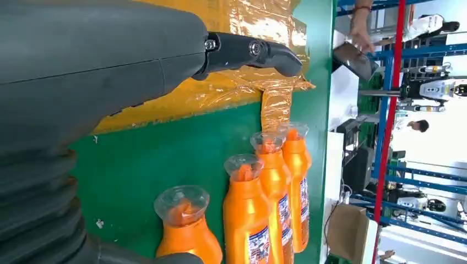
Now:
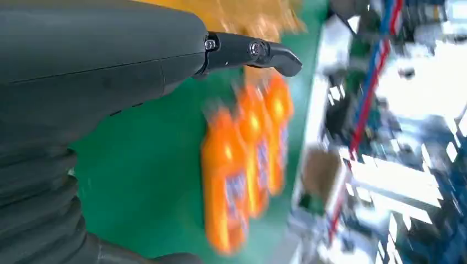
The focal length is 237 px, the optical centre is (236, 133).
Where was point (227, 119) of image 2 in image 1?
[248, 173]
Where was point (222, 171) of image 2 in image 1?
[244, 228]
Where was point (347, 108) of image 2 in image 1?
[365, 163]
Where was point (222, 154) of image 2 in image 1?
[244, 209]
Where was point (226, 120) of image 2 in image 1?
[247, 173]
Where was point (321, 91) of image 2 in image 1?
[337, 146]
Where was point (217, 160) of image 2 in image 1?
[239, 216]
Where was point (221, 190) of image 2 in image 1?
[243, 249]
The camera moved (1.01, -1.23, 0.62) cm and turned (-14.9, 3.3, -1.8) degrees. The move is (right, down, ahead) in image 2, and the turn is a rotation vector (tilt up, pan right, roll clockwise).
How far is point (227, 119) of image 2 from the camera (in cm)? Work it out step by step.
Match in image 1: (248, 173)
Lens distortion: small
Without the rotation = (248, 173) rotated by (14.9, -3.3, 1.8) degrees = (234, 111)
Parallax in y = 111 − 119 = -8 px, too small to triangulate
Estimated depth ≈ 34.5 cm
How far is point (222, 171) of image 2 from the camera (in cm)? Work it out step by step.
Match in image 1: (244, 228)
Lens distortion: small
Without the rotation = (244, 228) rotated by (14.9, -3.3, 1.8) degrees = (228, 162)
Parallax in y = 162 − 171 = -9 px, too small to triangulate
Estimated depth ≈ 36.1 cm
